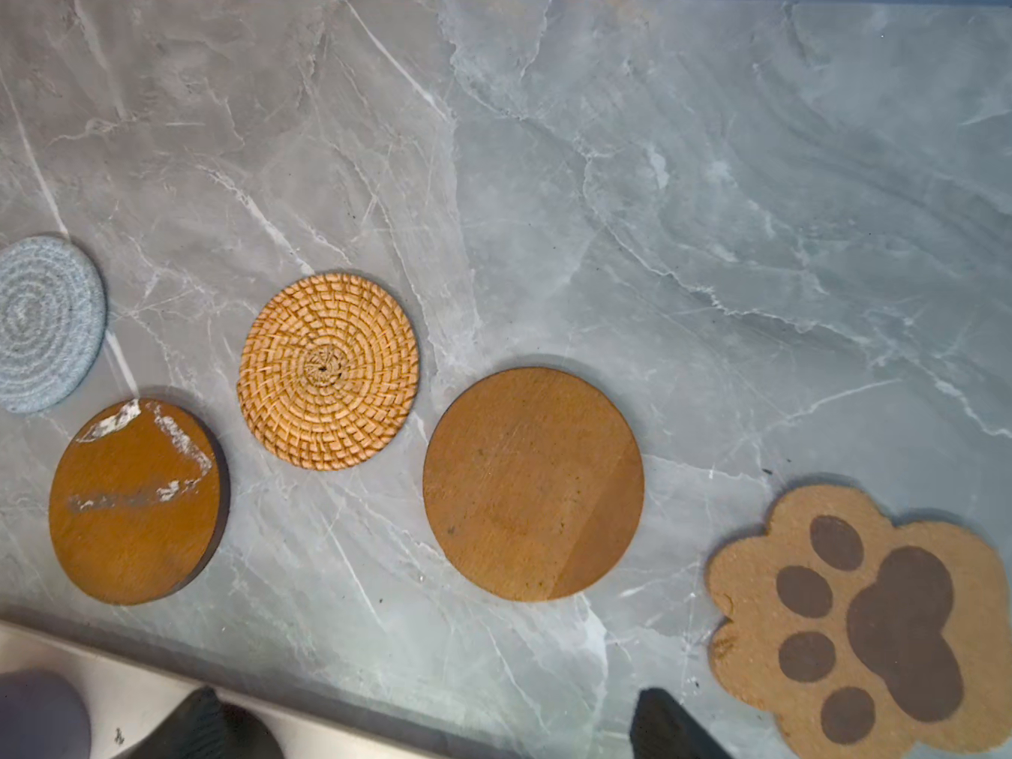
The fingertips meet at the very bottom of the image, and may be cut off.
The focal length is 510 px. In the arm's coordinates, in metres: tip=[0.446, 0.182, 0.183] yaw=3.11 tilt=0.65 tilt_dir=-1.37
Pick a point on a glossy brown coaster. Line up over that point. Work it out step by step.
Glossy brown coaster: at (535, 461)
Where the gripper would land: (494, 599)
Error right in the image: about 0.021 m
Error up in the image: about 0.064 m
Image right, in the arm's axes = (cos(yaw), sin(yaw)) = (cos(3.11), sin(3.11)) = (-1.000, 0.032)
Image up, in the arm's axes = (-sin(yaw), cos(yaw)) = (-0.032, -1.000)
Move = error right * image right + error up * image up = 0.021 * (-1.000, 0.032) + 0.064 * (-0.032, -1.000) = (-0.023, -0.063) m
Goal = tip + move = (0.446, 0.182) + (-0.023, -0.063) = (0.423, 0.119) m
Length of the move = sqrt((-0.023)^2 + (-0.063)^2) = 0.067 m
Lined up already (within 0.02 m)? 0.067 >= 0.02, so no
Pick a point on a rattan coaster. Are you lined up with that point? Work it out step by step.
Rattan coaster: at (329, 352)
Where the gripper would land: (494, 599)
Error right in the image: about -0.092 m
Error up in the image: about 0.123 m
Image right, in the arm's axes = (cos(yaw), sin(yaw)) = (cos(3.11), sin(3.11)) = (-1.000, 0.032)
Image up, in the arm's axes = (-sin(yaw), cos(yaw)) = (-0.032, -1.000)
Move = error right * image right + error up * image up = -0.092 * (-1.000, 0.032) + 0.123 * (-0.032, -1.000) = (0.088, -0.126) m
Goal = tip + move = (0.446, 0.182) + (0.088, -0.126) = (0.534, 0.056) m
Length of the move = sqrt(0.088^2 + (-0.126)^2) = 0.154 m
Lined up (within 0.02 m)? 0.154 >= 0.02, so no
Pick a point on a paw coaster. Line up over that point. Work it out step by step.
Paw coaster: at (865, 636)
Where the gripper would land: (494, 599)
Error right in the image: about 0.165 m
Error up in the image: about -0.011 m
Image right, in the arm's axes = (cos(yaw), sin(yaw)) = (cos(3.11), sin(3.11)) = (-1.000, 0.032)
Image up, in the arm's axes = (-sin(yaw), cos(yaw)) = (-0.032, -1.000)
Move = error right * image right + error up * image up = 0.165 * (-1.000, 0.032) + (-0.011) * (-0.032, -1.000) = (-0.165, 0.016) m
Goal = tip + move = (0.446, 0.182) + (-0.165, 0.016) = (0.281, 0.198) m
Length of the move = sqrt((-0.165)^2 + 0.016^2) = 0.166 m
Lined up already (within 0.02 m)? 0.166 >= 0.02, so no
